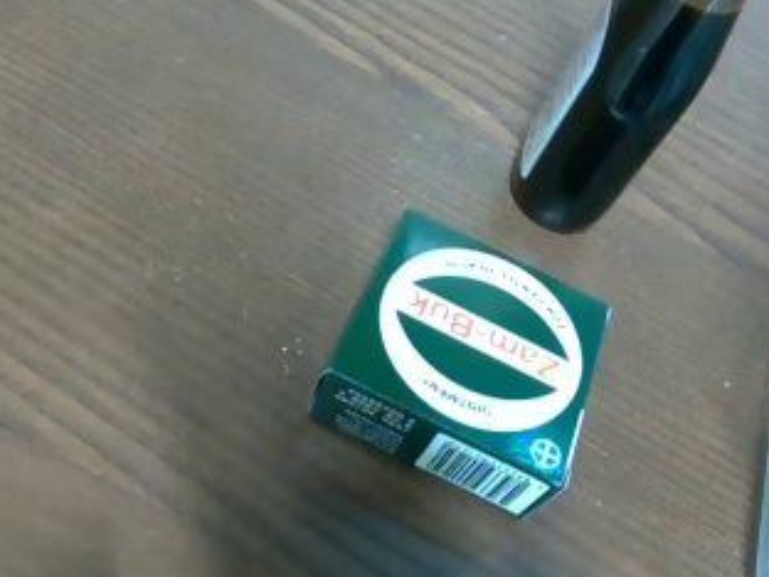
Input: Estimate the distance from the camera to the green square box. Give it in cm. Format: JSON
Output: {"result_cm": 20.0}
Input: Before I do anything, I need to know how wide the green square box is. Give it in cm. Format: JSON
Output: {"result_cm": 6.3}
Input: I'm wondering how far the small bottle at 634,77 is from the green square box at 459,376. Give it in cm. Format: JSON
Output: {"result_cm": 9.9}
